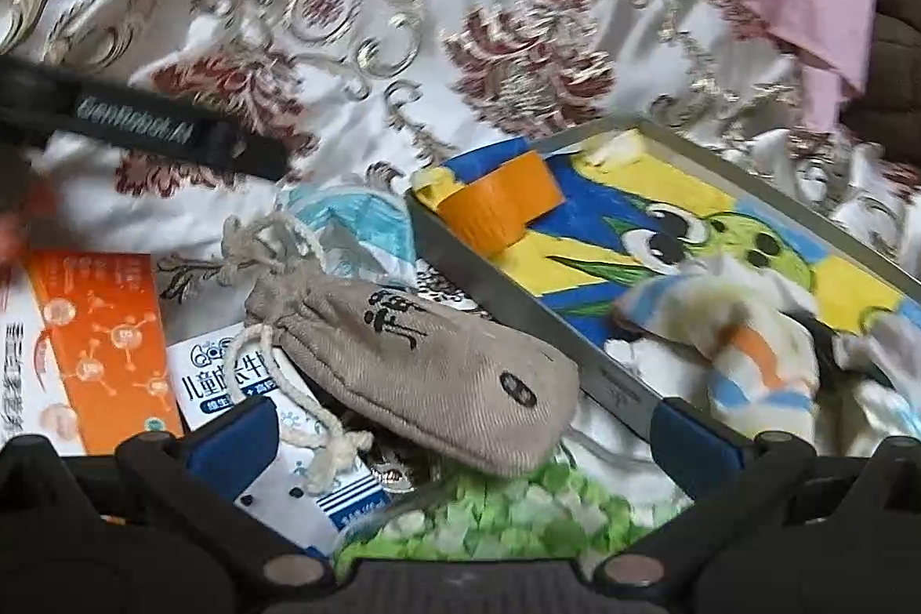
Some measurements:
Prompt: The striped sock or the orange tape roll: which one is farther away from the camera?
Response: the orange tape roll

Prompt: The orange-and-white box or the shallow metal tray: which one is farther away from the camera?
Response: the shallow metal tray

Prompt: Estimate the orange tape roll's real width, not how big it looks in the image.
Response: 1.5 inches

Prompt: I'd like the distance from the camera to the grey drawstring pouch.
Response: 7.5 inches

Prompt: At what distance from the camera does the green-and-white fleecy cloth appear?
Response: 6.9 inches

